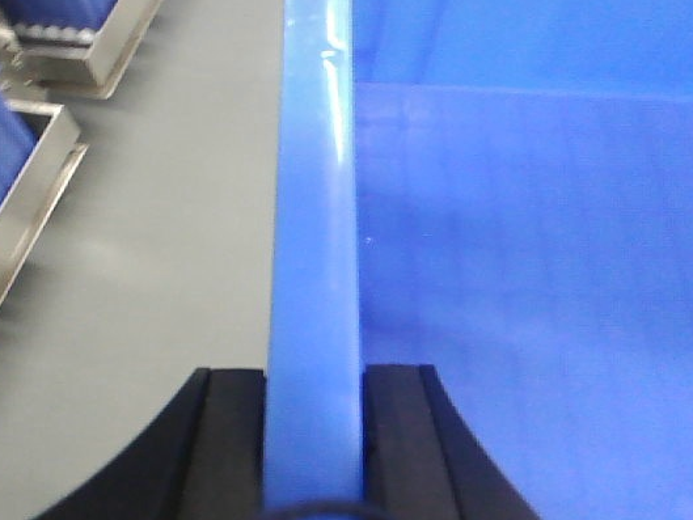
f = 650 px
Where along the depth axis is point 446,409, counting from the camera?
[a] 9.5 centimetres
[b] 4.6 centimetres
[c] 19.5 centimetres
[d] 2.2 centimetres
a
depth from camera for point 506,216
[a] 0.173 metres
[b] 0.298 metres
b
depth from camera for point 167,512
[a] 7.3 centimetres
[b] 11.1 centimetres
a
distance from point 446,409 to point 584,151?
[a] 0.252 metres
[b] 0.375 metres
a
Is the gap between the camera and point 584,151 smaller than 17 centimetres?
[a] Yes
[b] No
b
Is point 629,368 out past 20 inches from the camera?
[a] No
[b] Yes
a
